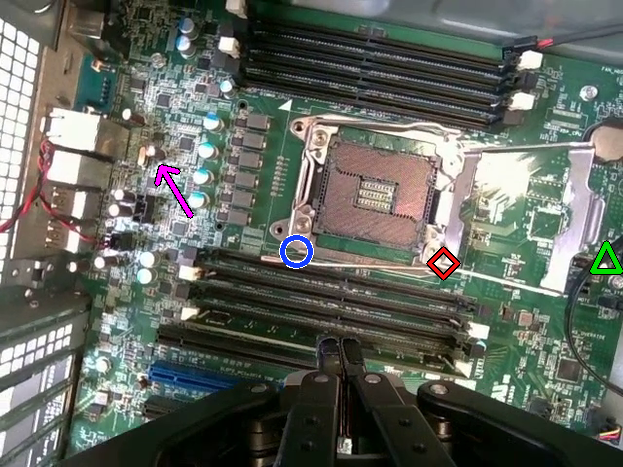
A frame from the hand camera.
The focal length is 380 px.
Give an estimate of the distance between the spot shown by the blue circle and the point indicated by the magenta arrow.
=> Approximately 86 millimetres.
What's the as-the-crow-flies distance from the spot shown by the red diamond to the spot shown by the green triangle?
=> Looks like 81 millimetres.
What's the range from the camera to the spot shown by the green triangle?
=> About 190 millimetres from the camera.
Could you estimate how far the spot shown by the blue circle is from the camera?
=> Close to 204 millimetres.
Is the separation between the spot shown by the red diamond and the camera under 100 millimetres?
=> no
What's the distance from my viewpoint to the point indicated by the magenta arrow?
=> I'd estimate 207 millimetres.
